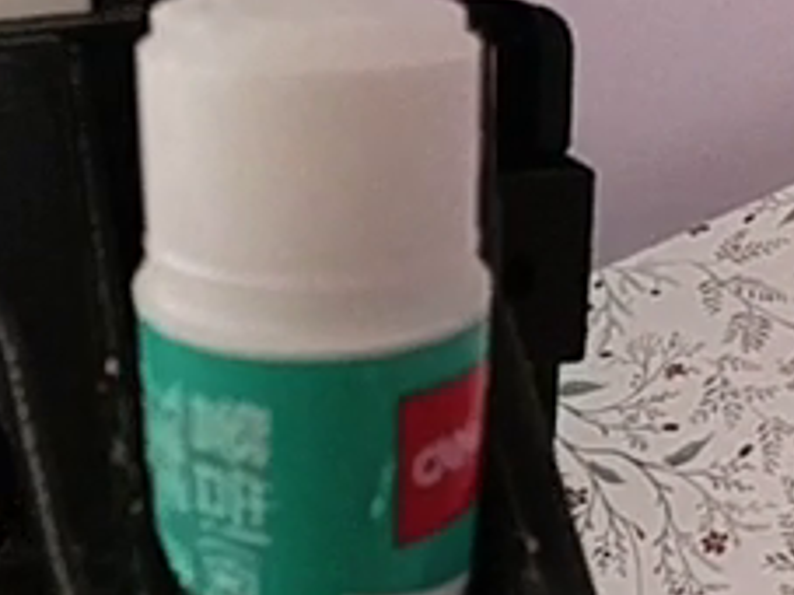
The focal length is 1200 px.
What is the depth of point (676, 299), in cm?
73.2
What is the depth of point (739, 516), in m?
0.57
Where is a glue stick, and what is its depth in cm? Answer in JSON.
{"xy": [313, 281], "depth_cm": 5.8}
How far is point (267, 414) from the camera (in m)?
0.06
